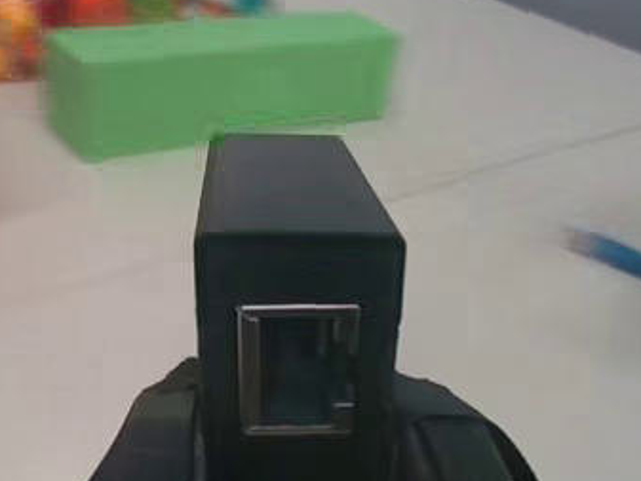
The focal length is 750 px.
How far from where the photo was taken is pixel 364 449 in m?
0.075

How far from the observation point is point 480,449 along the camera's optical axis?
7.3cm

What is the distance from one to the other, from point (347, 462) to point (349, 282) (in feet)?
0.061

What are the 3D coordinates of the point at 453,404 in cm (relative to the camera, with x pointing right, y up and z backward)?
(1.4, -1.8, -8.2)

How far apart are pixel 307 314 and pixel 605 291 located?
30.2 centimetres

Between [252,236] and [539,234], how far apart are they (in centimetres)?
33.0

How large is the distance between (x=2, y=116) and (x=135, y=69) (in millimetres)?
88

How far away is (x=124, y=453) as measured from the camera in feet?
0.234

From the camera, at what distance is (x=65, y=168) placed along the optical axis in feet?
1.189

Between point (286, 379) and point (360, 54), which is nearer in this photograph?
point (286, 379)

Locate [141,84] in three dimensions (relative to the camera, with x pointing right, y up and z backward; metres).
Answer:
(-0.088, 0.076, -0.371)

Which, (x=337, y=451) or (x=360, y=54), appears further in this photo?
(x=360, y=54)

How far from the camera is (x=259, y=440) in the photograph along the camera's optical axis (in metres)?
0.074

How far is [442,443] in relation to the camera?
0.074 meters

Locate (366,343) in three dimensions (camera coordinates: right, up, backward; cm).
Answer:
(0.4, -1.0, -7.3)

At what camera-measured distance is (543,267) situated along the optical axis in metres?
0.356

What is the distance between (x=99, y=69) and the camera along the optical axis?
35.3cm

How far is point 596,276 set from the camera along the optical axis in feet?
1.169

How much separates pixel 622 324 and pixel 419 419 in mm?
275
